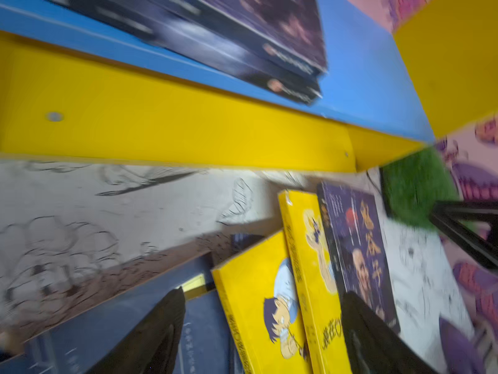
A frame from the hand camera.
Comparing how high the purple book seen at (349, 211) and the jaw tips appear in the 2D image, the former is higher.
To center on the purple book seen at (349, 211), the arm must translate right.
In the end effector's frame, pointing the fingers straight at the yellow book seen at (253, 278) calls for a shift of 0.3 inches to the left and 3.3 inches down.
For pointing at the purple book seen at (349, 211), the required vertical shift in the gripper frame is down.
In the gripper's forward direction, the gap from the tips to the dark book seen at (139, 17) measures 2.3 inches.
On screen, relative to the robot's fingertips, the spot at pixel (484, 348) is lower.
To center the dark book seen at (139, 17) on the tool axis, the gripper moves 2.2 inches to the left and 4.3 inches up.
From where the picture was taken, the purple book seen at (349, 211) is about 12.9 inches away.
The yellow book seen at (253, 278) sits 8.1 inches from the camera.
